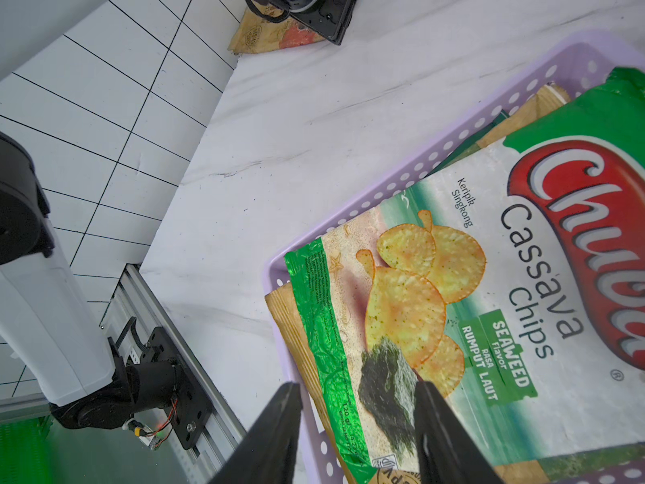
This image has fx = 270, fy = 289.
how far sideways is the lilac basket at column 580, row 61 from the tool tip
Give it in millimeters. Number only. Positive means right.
165
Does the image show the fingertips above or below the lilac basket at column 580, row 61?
below
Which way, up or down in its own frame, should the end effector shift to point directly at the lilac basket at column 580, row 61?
up
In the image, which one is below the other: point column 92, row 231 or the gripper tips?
the gripper tips
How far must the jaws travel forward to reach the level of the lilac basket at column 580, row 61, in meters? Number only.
0.175
